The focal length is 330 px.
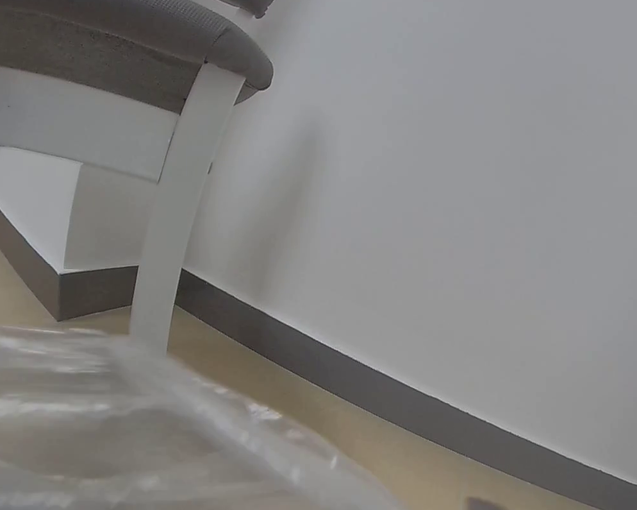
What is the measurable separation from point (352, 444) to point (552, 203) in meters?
0.552

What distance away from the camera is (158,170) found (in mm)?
193

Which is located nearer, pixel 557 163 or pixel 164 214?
pixel 164 214

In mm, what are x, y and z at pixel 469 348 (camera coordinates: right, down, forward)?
(273, 166, 547)

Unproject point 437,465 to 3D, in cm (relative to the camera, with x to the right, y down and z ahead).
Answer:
(20.1, 38.2, 49.9)

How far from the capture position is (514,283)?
1.685ft

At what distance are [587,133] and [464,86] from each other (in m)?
0.236

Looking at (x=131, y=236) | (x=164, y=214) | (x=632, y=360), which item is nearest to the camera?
(x=164, y=214)

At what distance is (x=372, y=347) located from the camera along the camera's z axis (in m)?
0.630

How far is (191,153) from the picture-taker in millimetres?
195

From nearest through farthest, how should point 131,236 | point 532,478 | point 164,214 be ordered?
point 164,214
point 532,478
point 131,236

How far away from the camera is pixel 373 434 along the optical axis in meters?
0.556

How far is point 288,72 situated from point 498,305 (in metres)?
0.637

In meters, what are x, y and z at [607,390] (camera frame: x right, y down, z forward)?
(0.529, 0.235, 0.424)

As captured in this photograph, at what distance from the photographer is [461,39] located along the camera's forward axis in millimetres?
556

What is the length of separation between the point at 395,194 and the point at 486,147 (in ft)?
0.607

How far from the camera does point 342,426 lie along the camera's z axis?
0.558 meters

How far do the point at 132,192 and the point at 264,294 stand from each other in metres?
0.341

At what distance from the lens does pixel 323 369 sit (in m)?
0.666

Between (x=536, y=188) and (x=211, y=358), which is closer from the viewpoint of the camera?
(x=536, y=188)

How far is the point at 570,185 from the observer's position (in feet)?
1.546

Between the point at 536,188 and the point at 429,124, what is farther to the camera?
the point at 429,124

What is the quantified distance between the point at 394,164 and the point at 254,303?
40.6 cm
